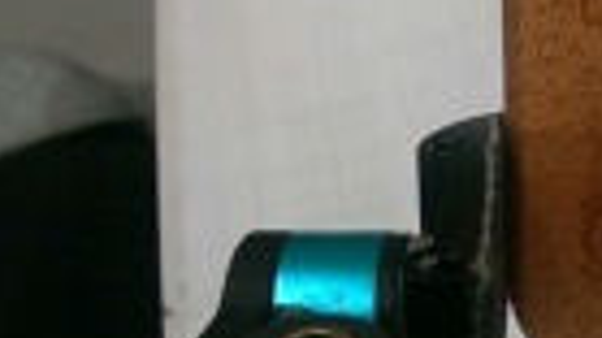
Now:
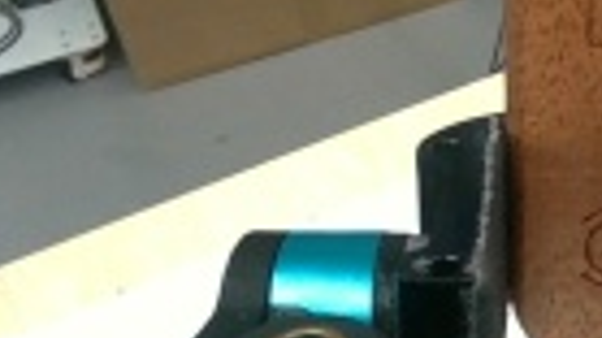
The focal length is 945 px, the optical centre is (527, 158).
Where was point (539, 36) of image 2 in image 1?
moved
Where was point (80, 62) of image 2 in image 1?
out of view
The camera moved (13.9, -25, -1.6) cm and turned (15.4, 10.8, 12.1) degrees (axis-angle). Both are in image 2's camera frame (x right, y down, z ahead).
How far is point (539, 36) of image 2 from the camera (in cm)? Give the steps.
In image 1: it moved, so can't triangulate
Estimated depth ~ 8.6 cm
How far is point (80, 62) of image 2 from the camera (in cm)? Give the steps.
In image 1: out of view, so can't triangulate
Estimated depth ~ 192.3 cm
